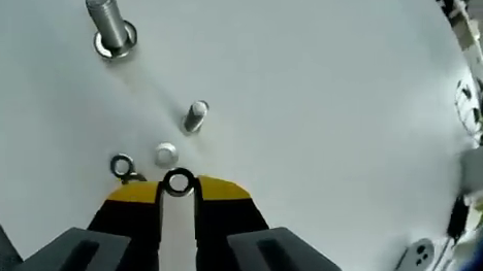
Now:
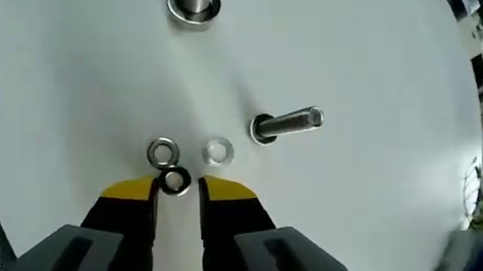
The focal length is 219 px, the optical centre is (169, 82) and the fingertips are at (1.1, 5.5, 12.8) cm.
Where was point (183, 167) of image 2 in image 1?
[140, 173]
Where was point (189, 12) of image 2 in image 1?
[114, 48]
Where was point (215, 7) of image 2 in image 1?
[132, 38]
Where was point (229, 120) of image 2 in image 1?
[166, 125]
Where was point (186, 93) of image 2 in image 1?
[127, 113]
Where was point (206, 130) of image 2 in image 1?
[151, 138]
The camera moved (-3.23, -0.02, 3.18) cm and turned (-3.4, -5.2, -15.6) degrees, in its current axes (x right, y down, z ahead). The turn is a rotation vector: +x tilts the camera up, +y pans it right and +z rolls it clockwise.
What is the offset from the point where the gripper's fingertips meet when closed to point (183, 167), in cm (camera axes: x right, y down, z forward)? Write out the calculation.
In image 1: (140, 173)
Lens distortion: too large to triangulate
Estimated depth ≈ 12.6 cm
Right of the camera ≈ 0.9 cm
Down from the camera ≈ 5.2 cm
From the fingertips = (right, down, depth) - fingertips = (0.9, 5.2, 12.6) - (1.1, 5.5, 12.8) = (-0.2, -0.3, -0.2) cm
Between the fingers? yes
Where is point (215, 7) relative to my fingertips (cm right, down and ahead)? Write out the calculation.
In image 1: (132, 38)
Lens distortion: small
Without the rotation = (132, 38) rotated by (3.4, 5.2, 15.6) degrees = (167, 19)
Parallax in x = 167 - 215 = -48 px
Pixels from centre = 167 - 169 = -2 px
Depth = (focal length · move right - pixels from centre · move ahead) / parallax = (219 · (-3.23) - (-2) · 3.18) / (-48) = (-707.37 - (-6.36)) / (-48) = -701.01 / (-48) = 14.6 cm
Right of the camera ≈ 3.3 cm
Down from the camera ≈ -5.3 cm
From the fingertips = (right, down, depth) - fingertips = (3.3, -5.3, 14.6) - (1.1, 5.5, 12.8) = (2.2, -10.8, 1.8) cm
Between the fingers? no
